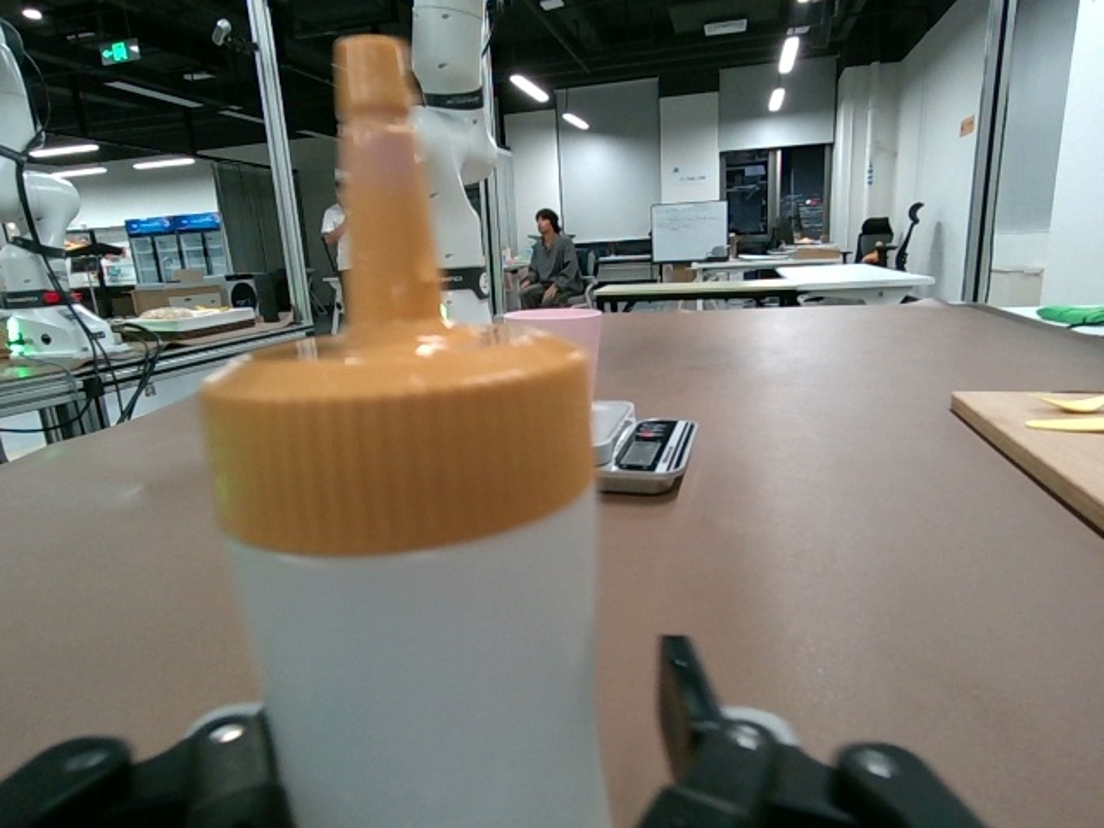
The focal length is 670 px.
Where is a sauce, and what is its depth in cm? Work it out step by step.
Position in the image: (406, 516)
Edges: (206, 443), (590, 427)
Size in the image = √((590 - 206)² + (443 - 427)²) = 384 px
Real size ≈ 5.3 cm
Distance from the camera = focal length · real size / size in the image = 670 · 5.3 / 384 = 9.2 cm
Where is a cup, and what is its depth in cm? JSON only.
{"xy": [582, 330], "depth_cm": 50.1}
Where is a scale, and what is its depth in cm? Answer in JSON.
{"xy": [651, 452], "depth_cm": 49.6}
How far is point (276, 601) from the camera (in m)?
0.090
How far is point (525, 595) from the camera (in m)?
0.093
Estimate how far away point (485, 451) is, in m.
0.083
